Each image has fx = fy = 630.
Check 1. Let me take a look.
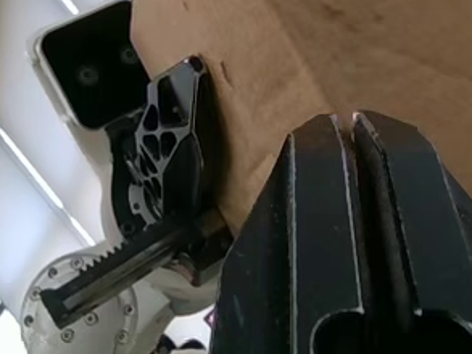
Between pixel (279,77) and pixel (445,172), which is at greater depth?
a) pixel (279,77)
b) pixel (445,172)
a
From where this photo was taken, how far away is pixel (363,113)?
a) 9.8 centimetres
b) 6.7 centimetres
a
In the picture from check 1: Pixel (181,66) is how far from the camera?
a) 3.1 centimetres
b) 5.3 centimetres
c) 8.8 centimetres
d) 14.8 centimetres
d
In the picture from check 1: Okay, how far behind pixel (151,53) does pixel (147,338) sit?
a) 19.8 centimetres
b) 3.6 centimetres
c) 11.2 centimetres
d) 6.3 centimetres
c
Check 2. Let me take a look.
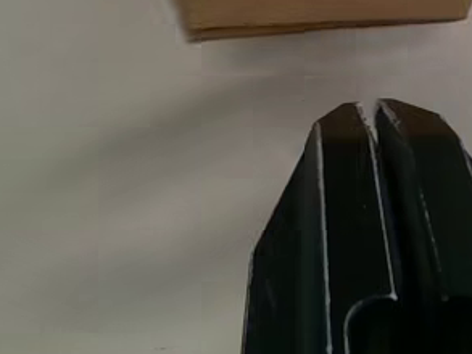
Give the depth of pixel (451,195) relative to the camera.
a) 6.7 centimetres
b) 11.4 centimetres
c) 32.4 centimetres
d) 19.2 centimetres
a
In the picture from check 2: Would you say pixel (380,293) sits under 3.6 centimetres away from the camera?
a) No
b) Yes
a
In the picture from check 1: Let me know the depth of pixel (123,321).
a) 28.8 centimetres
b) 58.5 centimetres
a
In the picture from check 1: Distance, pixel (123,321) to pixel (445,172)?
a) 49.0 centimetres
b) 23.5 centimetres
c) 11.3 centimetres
b
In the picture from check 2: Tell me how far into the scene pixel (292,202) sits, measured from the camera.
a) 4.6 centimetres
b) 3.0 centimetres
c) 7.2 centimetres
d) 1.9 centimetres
c
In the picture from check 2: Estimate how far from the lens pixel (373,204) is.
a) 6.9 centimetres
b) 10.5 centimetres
a
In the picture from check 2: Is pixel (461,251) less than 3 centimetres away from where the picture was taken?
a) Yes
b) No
b
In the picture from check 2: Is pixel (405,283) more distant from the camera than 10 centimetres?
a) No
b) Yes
a
